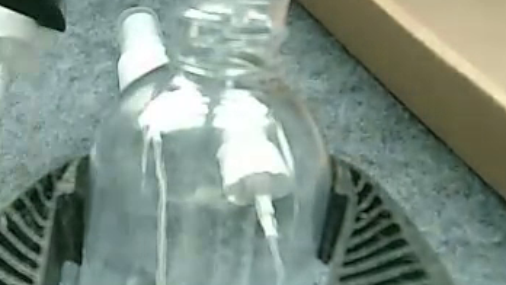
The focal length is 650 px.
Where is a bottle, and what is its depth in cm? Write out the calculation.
Location: (211, 165)
Edge pixels: (92, 183), (325, 203)
Apparent span = √((325 − 92)² + (203 − 183)²) = 234 px
Real span ≈ 4.0 cm
Depth = focal length × real span / apparent span = 650 × 4.0 / 234 = 11.1 cm
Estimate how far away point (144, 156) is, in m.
0.106
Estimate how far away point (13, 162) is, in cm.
24.5
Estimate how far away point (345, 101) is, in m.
0.233
